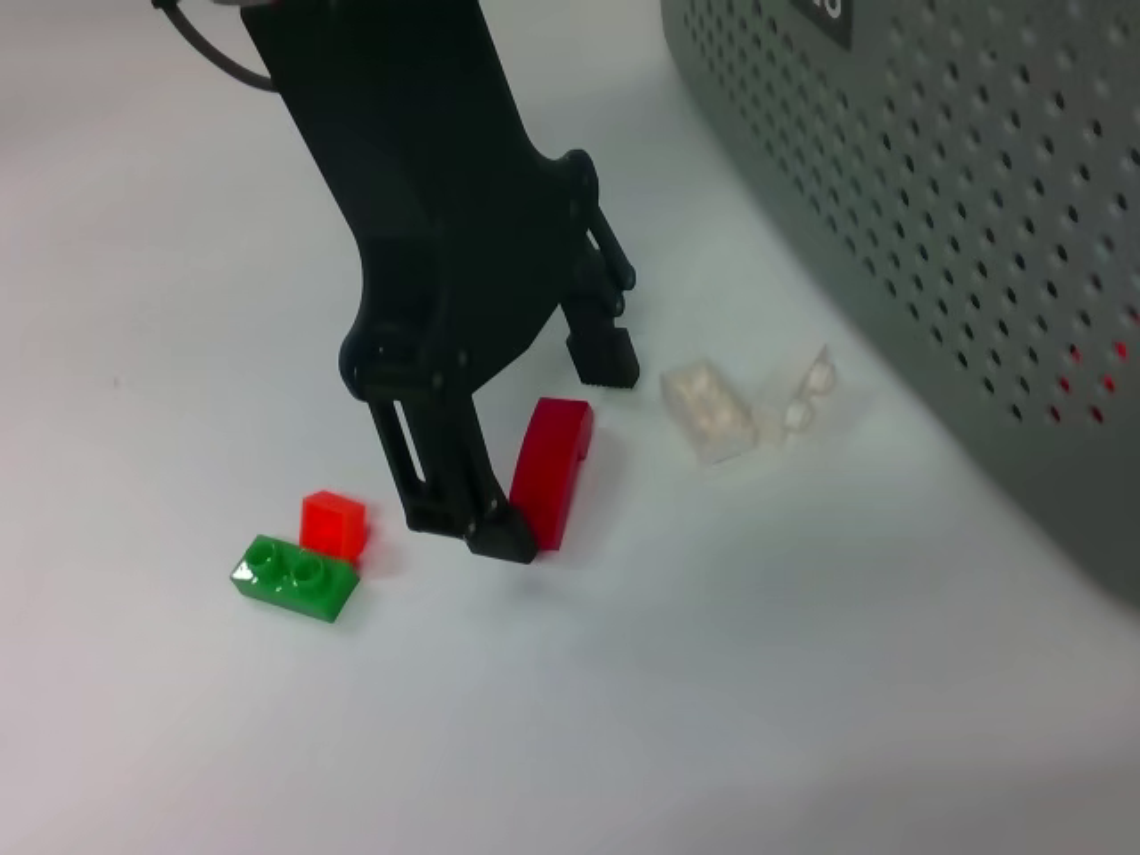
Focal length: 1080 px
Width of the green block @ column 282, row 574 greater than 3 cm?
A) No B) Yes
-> A)
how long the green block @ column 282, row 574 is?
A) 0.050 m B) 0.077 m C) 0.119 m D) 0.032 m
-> D)
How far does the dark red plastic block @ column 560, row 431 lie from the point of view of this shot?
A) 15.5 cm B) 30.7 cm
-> B)
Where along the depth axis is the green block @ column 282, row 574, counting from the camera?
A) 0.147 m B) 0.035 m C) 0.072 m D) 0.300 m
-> D)
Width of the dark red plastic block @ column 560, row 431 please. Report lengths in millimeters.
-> 17 mm
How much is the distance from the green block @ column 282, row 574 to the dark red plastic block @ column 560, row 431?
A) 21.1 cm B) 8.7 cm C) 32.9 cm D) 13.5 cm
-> B)
